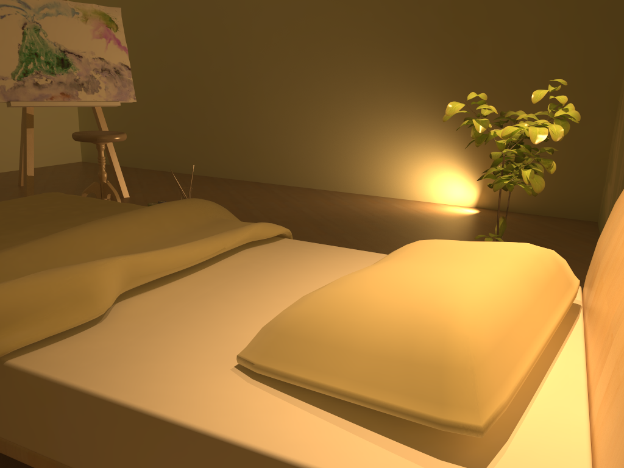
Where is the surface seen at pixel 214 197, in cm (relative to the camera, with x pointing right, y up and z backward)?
(-80, 30, -443)

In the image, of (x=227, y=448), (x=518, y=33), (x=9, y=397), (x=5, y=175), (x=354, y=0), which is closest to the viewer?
(x=227, y=448)

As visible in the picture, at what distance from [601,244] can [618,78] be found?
2.96 m

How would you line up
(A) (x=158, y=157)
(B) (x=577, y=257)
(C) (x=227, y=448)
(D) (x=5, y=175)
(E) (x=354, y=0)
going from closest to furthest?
(C) (x=227, y=448) < (B) (x=577, y=257) < (E) (x=354, y=0) < (D) (x=5, y=175) < (A) (x=158, y=157)

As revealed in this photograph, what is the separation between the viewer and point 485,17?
4027mm

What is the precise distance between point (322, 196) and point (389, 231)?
1187 mm

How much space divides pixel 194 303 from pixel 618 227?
1.01m

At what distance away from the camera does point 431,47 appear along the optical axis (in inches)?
167

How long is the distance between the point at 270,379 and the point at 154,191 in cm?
385

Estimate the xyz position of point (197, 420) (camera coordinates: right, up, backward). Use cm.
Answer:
(-18, -30, -86)

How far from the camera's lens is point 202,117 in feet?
17.3

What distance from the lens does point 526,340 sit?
0.97m

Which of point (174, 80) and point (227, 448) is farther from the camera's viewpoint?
point (174, 80)

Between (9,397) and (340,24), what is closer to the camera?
(9,397)

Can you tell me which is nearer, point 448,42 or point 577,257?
point 577,257

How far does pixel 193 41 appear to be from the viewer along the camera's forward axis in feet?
16.8

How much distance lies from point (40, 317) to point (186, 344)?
292 millimetres

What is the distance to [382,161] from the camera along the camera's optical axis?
462 cm

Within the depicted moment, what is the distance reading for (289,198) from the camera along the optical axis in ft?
14.6

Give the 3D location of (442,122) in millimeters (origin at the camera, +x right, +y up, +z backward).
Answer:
(1042, 896, -4330)

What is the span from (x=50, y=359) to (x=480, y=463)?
786mm

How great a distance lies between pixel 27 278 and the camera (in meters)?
1.07

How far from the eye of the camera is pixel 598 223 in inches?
155
